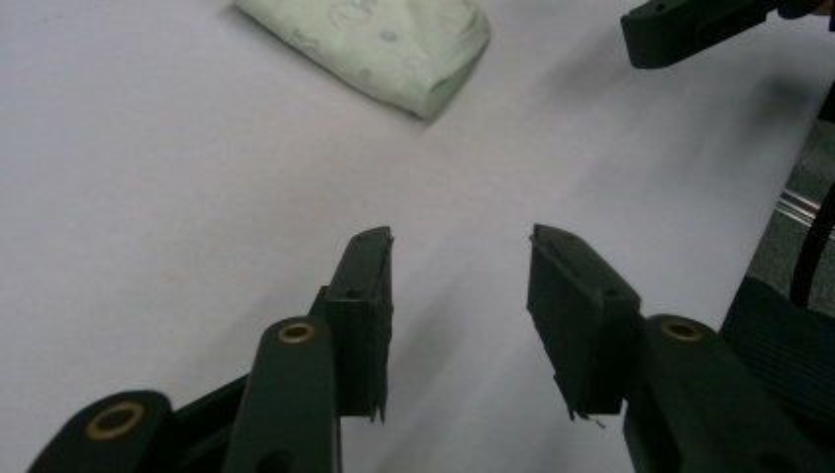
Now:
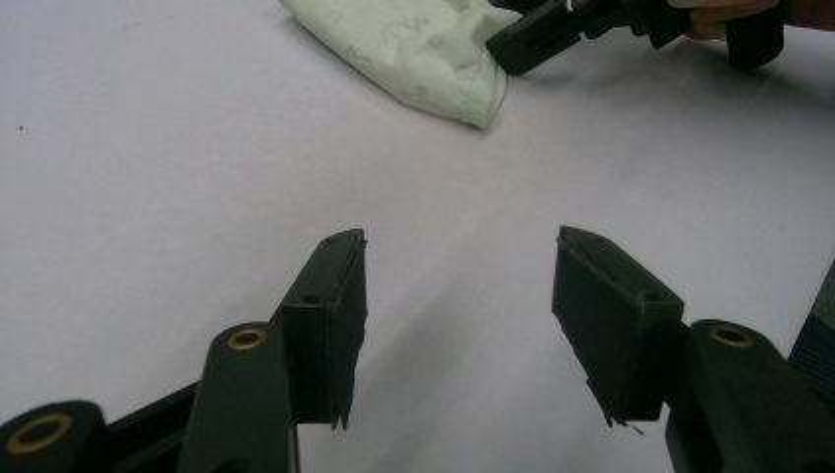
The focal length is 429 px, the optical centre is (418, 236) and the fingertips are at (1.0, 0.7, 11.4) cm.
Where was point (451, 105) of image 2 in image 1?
[393, 90]
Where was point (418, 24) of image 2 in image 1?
[365, 4]
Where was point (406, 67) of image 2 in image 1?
[353, 49]
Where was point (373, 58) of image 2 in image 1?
[320, 39]
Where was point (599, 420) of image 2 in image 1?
[564, 414]
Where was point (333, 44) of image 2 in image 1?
[277, 27]
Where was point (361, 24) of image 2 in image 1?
[306, 5]
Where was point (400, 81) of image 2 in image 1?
[347, 64]
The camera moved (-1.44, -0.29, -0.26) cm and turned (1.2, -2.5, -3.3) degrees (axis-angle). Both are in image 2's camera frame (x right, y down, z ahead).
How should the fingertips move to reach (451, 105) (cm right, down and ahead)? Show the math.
Match in image 1: (393, 90)
Lens distortion: small
With the camera's turn undone = (393, 90) rotated by (-1.2, 2.5, 3.3) degrees = (420, 99)
Parallax in x = 420 - 451 = -31 px
Pixels from centre = 420 - 418 = 2 px
Depth = (focal length · move right - pixels from centre · move ahead) / parallax = (429 · (-1.44) - 2 · (-0.26)) / (-31) = (-617.76 - (-0.52)) / (-31) = -617.24 / (-31) = 19.9 cm
Right of the camera = (x - centre x) · depth / focal length = (451 - 418) · 19.9 / 429 = 1.5 cm
Down from the camera = (y - centre y) · depth / focal length = (105 - 236) · 19.9 / 429 = -6.1 cm
Offset = (right, down, depth) - fingertips = (1.5, -6.1, 19.9) - (1.0, 0.7, 11.4) = (0.5, -6.8, 8.5) cm
Is that point where the fingertips would close? no
